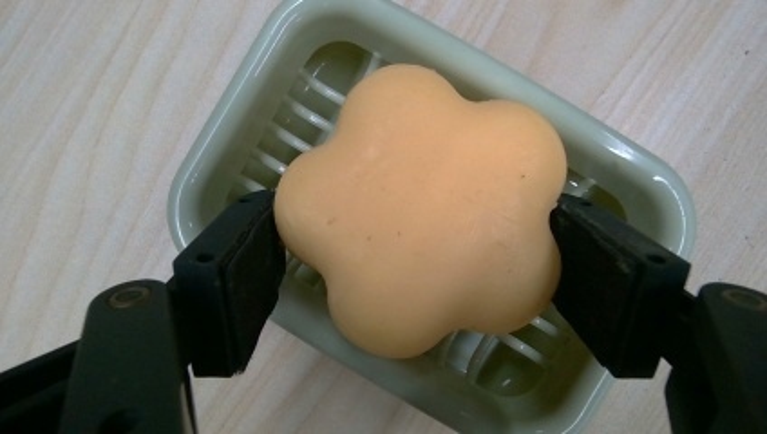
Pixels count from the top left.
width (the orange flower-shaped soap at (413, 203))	6.2 cm
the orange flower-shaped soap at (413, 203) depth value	7.9 cm
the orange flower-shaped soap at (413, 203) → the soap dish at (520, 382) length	7.1 cm
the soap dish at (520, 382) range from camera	11.5 cm
